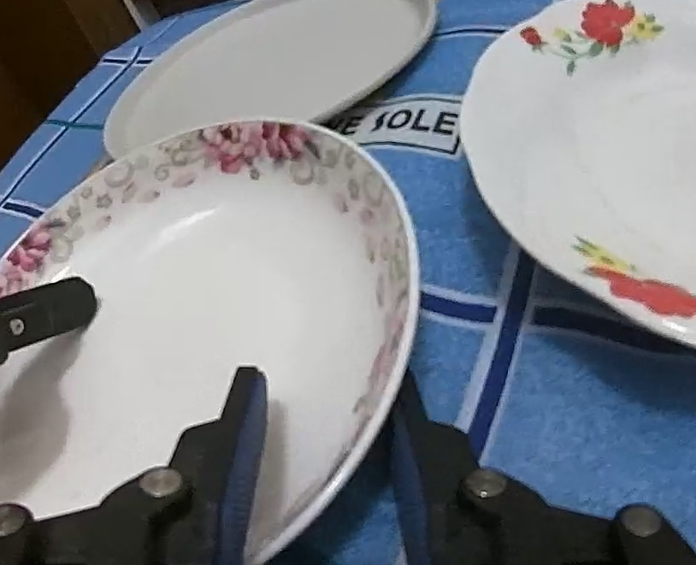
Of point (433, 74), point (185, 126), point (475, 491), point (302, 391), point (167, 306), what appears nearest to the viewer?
point (475, 491)

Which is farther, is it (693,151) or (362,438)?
(693,151)

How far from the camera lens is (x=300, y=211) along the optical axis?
0.172 metres

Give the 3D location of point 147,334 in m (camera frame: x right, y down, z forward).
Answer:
(-0.067, 0.018, 0.166)

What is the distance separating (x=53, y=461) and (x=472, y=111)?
17.0cm

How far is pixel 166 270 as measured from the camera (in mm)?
184

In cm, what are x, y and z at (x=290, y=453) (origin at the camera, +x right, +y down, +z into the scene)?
(-1.4, 4.2, 12.4)

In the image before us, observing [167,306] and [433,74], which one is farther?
[433,74]

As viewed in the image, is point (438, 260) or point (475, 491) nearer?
point (475, 491)

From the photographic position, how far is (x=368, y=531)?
10.8 cm

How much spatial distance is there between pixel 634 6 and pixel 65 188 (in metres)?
0.305

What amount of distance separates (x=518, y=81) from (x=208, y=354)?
135 millimetres

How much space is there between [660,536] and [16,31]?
68.2 cm

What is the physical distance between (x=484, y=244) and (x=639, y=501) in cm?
8.6

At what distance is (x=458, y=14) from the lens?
0.249 meters

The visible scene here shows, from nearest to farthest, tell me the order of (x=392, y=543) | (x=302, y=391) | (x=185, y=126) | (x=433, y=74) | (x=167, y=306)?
1. (x=392, y=543)
2. (x=302, y=391)
3. (x=167, y=306)
4. (x=433, y=74)
5. (x=185, y=126)

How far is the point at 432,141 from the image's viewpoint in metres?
0.188

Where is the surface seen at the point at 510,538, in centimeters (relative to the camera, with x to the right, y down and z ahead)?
(2.4, 3.8, 6.8)

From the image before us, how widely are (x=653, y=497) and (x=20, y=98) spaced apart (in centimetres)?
75.4

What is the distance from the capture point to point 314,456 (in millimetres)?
120

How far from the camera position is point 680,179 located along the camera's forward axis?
13.8cm

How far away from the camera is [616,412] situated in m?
0.107

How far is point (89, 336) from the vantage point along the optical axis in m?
0.173
